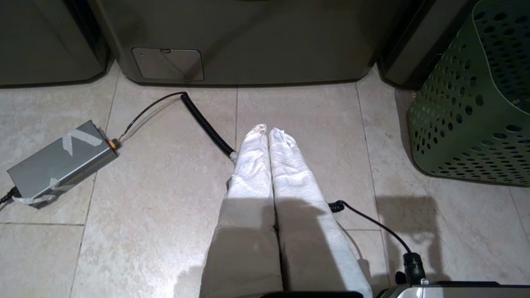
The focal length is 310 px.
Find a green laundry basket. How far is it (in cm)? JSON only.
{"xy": [476, 108], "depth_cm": 51.9}
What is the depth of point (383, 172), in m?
0.75
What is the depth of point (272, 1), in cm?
59.4
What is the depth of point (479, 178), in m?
0.71
